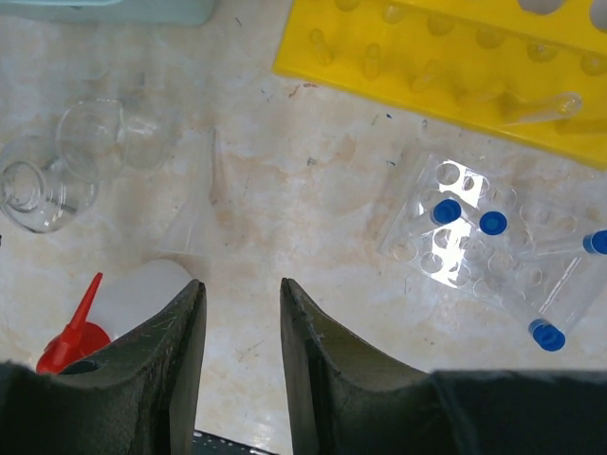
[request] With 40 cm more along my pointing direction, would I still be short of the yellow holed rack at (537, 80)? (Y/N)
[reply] N
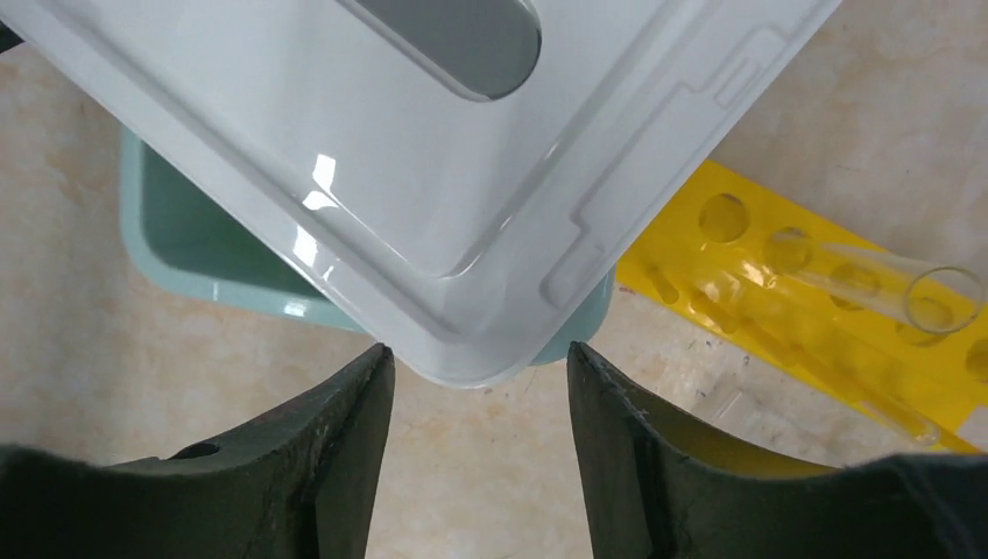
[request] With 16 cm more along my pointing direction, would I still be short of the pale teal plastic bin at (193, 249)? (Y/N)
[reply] N
